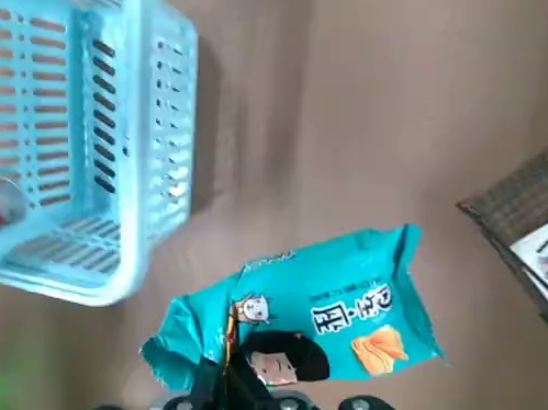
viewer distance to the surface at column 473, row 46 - 471 mm
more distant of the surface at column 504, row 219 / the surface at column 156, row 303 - the surface at column 156, row 303
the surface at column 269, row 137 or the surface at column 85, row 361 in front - the surface at column 269, row 137
